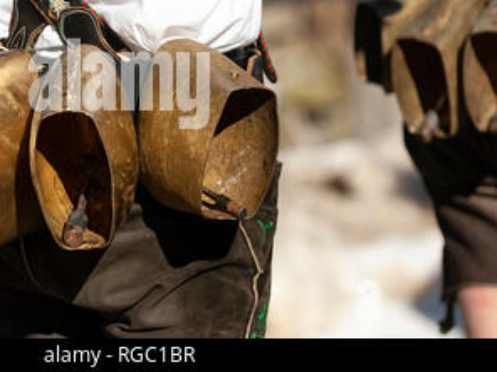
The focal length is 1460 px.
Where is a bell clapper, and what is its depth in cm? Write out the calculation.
Position in the image: (76, 225)
Endpoints: (71, 247), (84, 195)
Apparent size = √((84 − 71)² + (247 − 195)²) = 54 px
Actual size ≈ 6.3 cm
Distance from the camera = focal length × actual size / apparent size = 1460 × 6.3 / 54 = 170.3 cm
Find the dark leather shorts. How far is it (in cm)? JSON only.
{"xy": [133, 279], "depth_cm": 184.0}
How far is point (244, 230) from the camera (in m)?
1.90
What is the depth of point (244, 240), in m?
1.90
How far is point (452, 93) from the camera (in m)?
2.27
